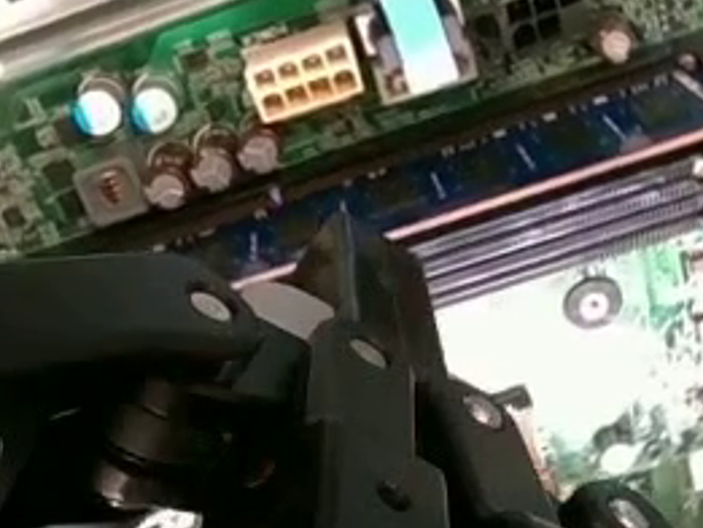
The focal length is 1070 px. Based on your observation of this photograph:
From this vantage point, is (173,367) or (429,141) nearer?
(173,367)

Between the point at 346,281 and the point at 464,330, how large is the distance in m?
0.084

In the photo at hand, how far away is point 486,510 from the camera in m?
0.104

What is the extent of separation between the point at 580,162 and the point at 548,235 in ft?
0.124

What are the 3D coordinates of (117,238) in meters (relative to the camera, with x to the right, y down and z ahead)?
(-0.044, -0.005, 0.197)

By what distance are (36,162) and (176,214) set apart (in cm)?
2.8

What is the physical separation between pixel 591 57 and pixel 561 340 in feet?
0.195

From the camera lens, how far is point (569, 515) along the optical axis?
0.116 meters

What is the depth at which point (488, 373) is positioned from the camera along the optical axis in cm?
22.4

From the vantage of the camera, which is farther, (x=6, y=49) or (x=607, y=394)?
(x=607, y=394)

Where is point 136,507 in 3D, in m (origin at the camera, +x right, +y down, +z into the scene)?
(-0.022, 0.024, 0.105)

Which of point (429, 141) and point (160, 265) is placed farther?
point (429, 141)

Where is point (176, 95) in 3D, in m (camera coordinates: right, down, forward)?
(-0.030, -0.029, 0.186)

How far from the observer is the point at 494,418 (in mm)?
126

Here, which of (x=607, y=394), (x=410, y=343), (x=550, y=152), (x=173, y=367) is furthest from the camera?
(x=607, y=394)

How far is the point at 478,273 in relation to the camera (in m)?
0.205

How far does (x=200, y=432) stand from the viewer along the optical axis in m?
0.108

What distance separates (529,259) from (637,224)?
0.021 m

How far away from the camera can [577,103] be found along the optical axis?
0.188 metres

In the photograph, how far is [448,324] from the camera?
0.218m

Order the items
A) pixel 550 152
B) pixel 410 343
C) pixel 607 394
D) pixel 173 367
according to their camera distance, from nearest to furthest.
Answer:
pixel 173 367
pixel 410 343
pixel 550 152
pixel 607 394

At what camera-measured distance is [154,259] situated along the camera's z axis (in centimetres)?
11.4

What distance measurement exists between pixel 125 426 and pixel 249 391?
13 mm
